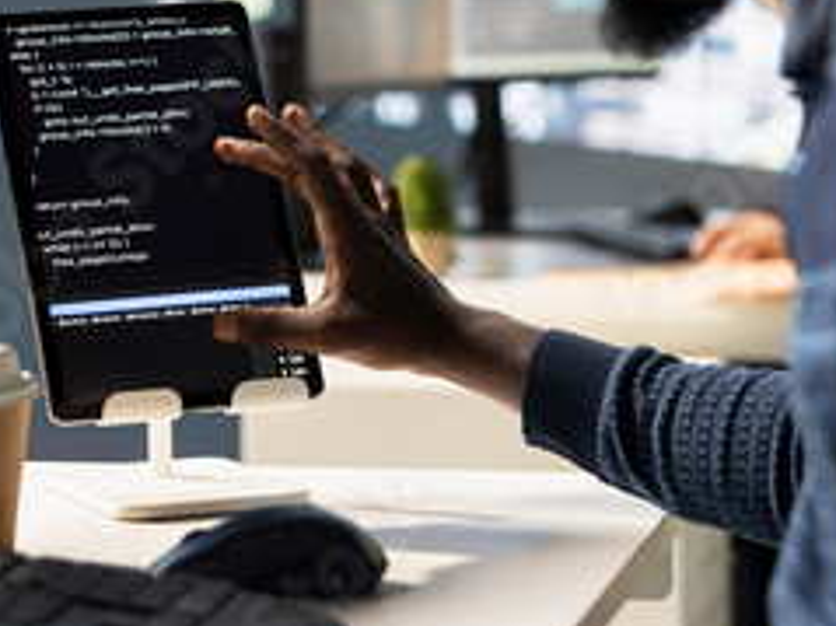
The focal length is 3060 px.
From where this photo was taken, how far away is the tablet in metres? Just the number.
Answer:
1.73
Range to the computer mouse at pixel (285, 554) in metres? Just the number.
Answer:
1.54
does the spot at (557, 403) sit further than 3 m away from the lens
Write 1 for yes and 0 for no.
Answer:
0
